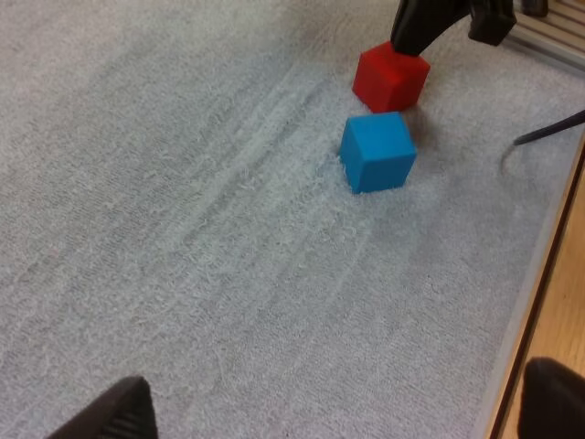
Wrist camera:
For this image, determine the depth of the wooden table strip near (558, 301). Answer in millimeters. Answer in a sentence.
The distance between the lens and the wooden table strip near (558, 301) is 367 millimeters.
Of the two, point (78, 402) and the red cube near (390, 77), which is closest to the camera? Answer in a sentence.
Of point (78, 402) and the red cube near (390, 77), the lower depth value goes to point (78, 402).
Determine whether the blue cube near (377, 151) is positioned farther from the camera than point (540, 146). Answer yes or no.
no
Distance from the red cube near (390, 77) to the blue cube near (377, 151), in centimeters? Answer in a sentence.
The distance from the blue cube near (377, 151) to the red cube near (390, 77) is 7.2 centimeters.
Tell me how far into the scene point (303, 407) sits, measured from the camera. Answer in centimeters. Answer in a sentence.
Point (303, 407) is at a depth of 31.6 centimeters.
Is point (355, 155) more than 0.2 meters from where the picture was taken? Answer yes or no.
yes
